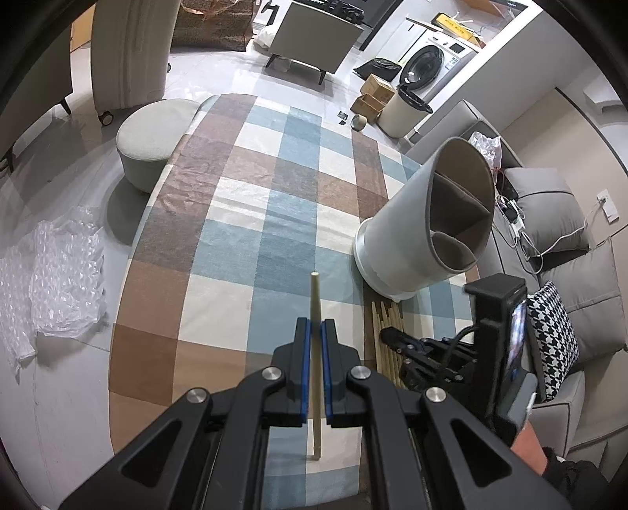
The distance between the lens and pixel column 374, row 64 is 141.6cm.
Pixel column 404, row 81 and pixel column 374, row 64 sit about 34.2cm from each other.
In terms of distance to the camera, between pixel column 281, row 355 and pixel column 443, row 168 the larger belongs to pixel column 443, row 168.
